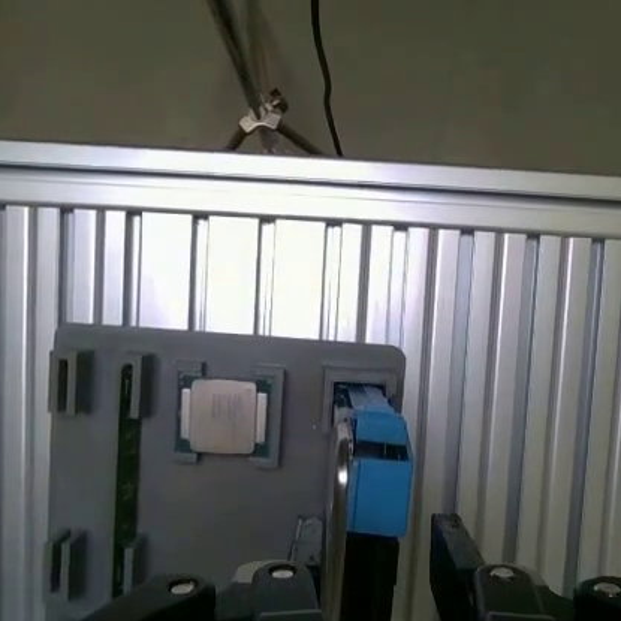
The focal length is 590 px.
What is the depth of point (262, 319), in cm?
35.3
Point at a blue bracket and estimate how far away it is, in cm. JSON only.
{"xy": [382, 470], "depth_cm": 20.0}
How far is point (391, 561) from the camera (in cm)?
20.9
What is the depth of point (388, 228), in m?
0.35
